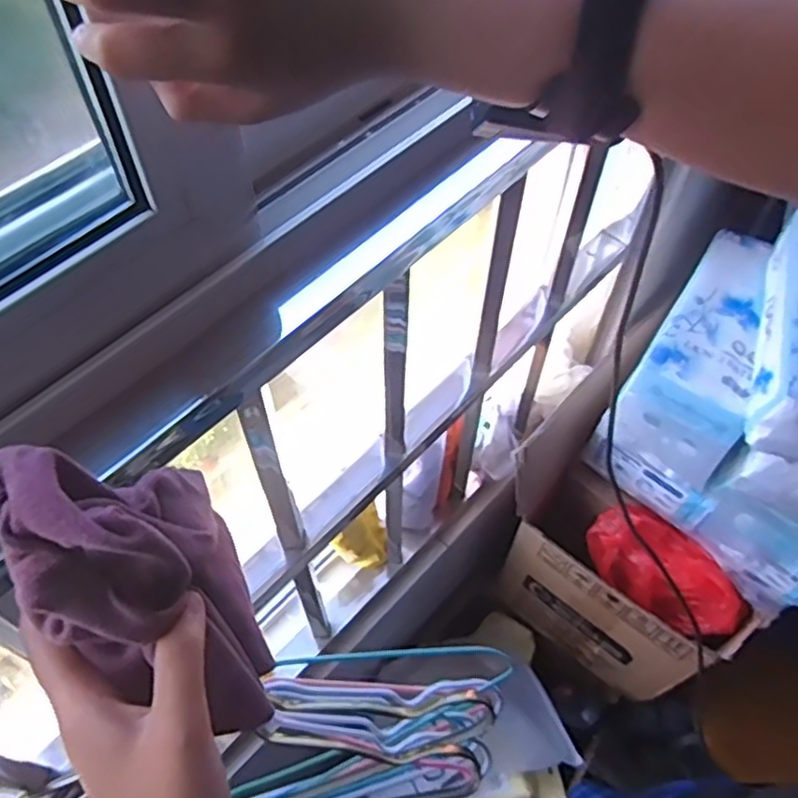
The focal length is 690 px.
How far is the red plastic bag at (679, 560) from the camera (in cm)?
87.7
